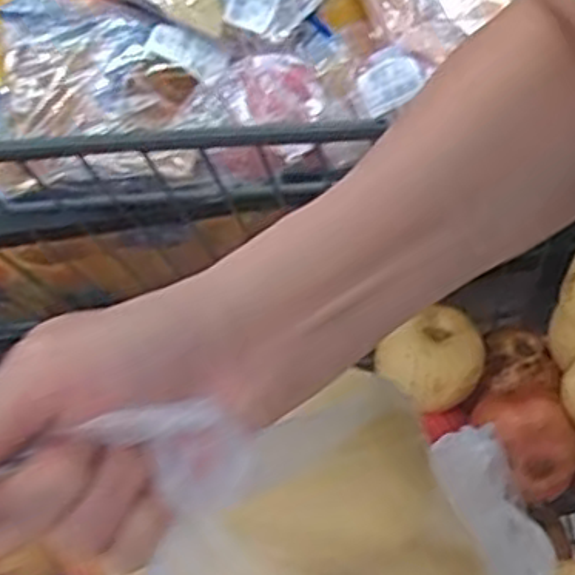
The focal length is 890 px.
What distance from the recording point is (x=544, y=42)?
1.222 ft

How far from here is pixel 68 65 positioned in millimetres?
644

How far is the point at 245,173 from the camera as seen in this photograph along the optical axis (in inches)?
23.57

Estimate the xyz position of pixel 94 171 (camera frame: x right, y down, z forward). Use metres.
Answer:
(-0.114, -0.067, 0.596)

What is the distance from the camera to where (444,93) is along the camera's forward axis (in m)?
0.368

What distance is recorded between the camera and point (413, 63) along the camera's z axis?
59.0cm

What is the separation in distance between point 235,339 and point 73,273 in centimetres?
41.8

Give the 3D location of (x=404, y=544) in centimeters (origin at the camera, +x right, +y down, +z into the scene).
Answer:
(5.5, 12.2, 40.7)

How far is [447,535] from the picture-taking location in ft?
1.405

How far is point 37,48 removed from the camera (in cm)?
66.2

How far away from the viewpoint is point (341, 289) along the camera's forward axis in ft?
1.100

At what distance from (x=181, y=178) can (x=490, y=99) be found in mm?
284

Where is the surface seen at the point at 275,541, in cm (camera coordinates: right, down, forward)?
(-0.5, 9.8, 33.6)

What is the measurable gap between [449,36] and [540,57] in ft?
0.806

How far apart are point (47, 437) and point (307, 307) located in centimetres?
9.9

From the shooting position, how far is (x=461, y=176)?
0.356 meters
